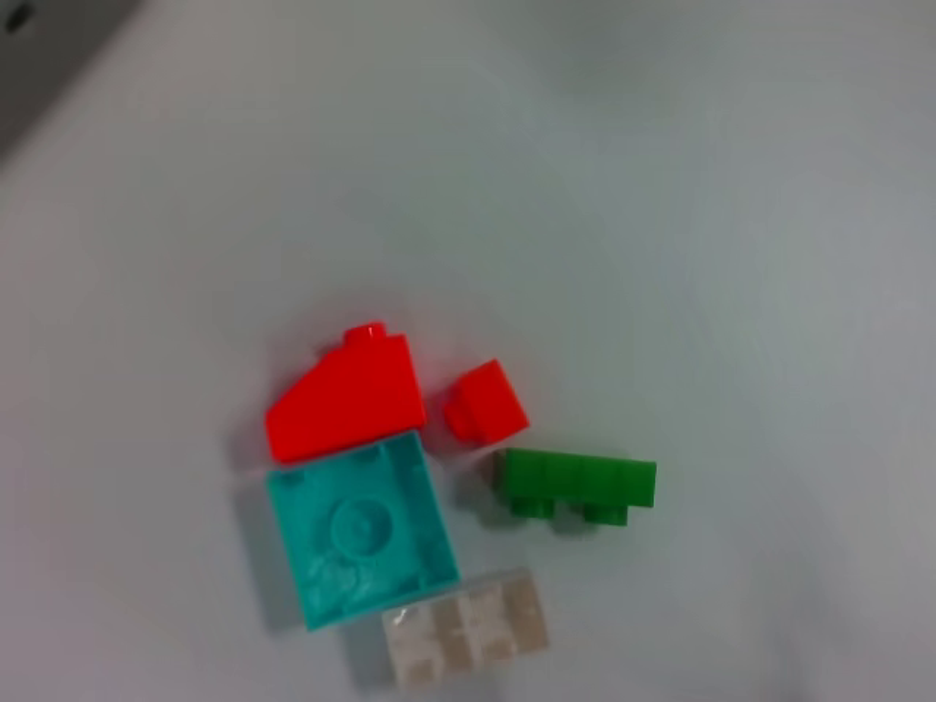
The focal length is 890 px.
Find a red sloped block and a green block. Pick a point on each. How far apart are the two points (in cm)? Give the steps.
Red sloped block: at (347, 397), depth ≈ 18.1 cm
Green block: at (578, 486), depth ≈ 18.4 cm
Difference in the image plane ≈ 5.1 cm
Depth difference = 18.4 − 18.1 = 0.3 cm
Total distance = √(difference in the image plane² + depth difference²) = √(5.1² + 0.3²) = 5.1 cm
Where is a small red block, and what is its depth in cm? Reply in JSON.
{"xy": [486, 402], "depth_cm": 18.4}
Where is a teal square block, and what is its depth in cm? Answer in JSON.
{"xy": [360, 533], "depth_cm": 18.2}
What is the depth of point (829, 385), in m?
0.207
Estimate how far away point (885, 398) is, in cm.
20.8
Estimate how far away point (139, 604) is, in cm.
18.3
